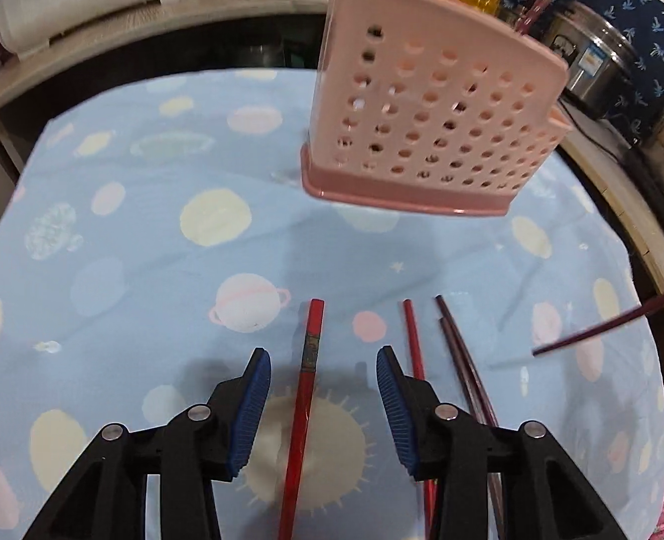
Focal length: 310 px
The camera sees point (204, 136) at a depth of 9 inches.
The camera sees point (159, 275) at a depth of 6 inches.
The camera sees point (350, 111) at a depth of 6 inches.
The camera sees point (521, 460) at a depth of 2 inches.
